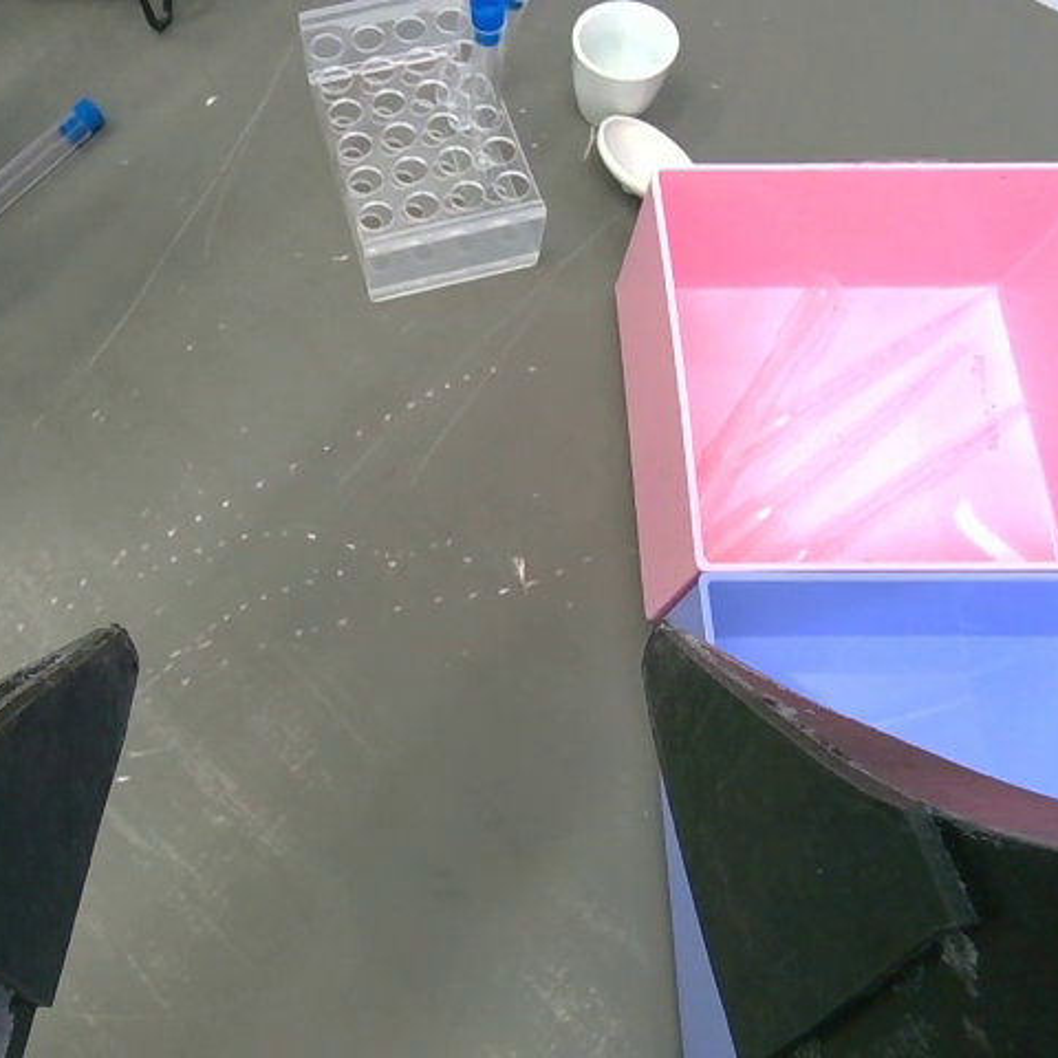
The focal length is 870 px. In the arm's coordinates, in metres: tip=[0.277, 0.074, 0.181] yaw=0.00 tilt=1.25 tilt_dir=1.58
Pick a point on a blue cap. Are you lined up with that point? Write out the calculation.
Blue cap: at (84, 122)
Going straight down, the gripper lands at: (400, 769)
Gap right in the image ≈ -0.148 m
Gap up in the image ≈ 0.288 m
Image right, in the arm's axes = (cos(yaw), sin(yaw)) = (cos(0.00), sin(0.00)) = (1.000, 0.000)
Image up, in the arm's axes = (-sin(yaw), cos(yaw)) = (0.000, 1.000)
Move = gap right × image right + gap up × image up = -0.148 × (1.000, 0.000) + 0.288 × (0.000, 1.000) = (-0.148, 0.288) m
New position = tip + move = (0.277, 0.074) + (-0.148, 0.288) = (0.129, 0.362) m
Distance to move = √((-0.148)² + 0.288²) = 0.324 m
Lined up (within 0.02 m)? 0.324 ≥ 0.02, so no
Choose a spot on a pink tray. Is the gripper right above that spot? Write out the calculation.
Pink tray: at (867, 351)
Going straight down, the gripper lands at: (400, 769)
Gap right in the image ≈ 0.191 m
Gap up in the image ≈ 0.166 m
Image right, in the arm's axes = (cos(yaw), sin(yaw)) = (cos(0.00), sin(0.00)) = (1.000, 0.000)
Image up, in the arm's axes = (-sin(yaw), cos(yaw)) = (0.000, 1.000)
Move = gap right × image right + gap up × image up = 0.191 × (1.000, 0.000) + 0.166 × (0.000, 1.000) = (0.191, 0.166) m
New position = tip + move = (0.277, 0.074) + (0.191, 0.166) = (0.468, 0.240) m
Distance to move = √(0.191² + 0.166²) = 0.253 m
Lined up (within 0.02 m)? 0.253 ≥ 0.02, so no
